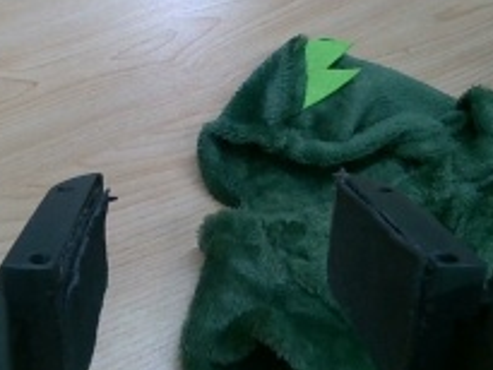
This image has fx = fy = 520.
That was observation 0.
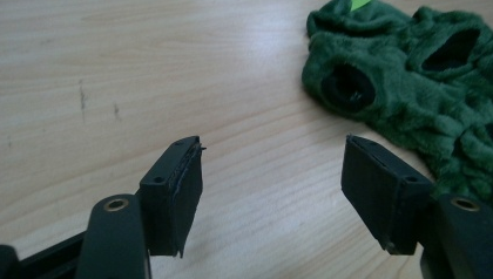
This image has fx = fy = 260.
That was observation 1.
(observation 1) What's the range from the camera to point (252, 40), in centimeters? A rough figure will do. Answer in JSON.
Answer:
{"estimate_cm": 24}
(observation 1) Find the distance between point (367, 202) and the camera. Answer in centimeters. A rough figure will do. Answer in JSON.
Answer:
{"estimate_cm": 9}
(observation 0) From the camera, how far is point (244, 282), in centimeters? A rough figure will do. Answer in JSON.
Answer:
{"estimate_cm": 17}
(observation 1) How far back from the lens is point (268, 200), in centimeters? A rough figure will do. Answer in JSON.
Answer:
{"estimate_cm": 16}
